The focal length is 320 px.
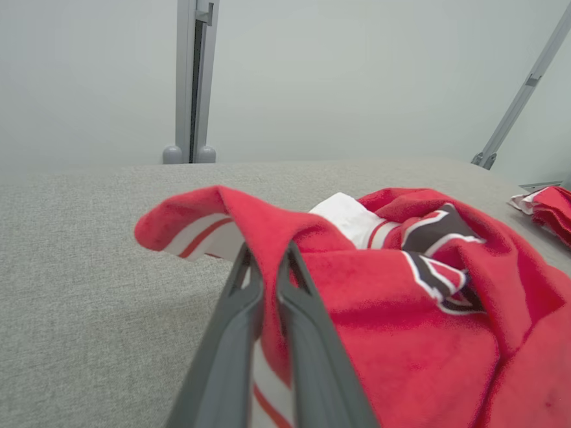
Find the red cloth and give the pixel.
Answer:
(444, 315)

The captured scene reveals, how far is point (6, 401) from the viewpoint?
130 mm

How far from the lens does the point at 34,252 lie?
0.201m

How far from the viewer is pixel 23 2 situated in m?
0.429

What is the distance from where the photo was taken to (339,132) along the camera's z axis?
2.659 ft

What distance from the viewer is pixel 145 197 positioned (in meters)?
0.282

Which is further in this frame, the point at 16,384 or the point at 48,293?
the point at 48,293

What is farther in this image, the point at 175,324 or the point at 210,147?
the point at 210,147

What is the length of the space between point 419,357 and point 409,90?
0.833 metres

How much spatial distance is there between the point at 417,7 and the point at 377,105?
0.215m

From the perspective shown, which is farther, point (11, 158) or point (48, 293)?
point (11, 158)

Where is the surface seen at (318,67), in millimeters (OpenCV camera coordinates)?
(69, -309, 681)

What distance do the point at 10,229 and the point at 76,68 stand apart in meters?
0.406

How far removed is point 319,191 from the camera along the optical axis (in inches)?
13.73

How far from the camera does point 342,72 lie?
2.329 ft

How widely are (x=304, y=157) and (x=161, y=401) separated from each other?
2.320 feet

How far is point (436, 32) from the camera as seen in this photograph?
748 millimetres

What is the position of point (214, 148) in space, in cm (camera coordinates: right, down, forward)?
(-15.5, -14.3, 69.7)
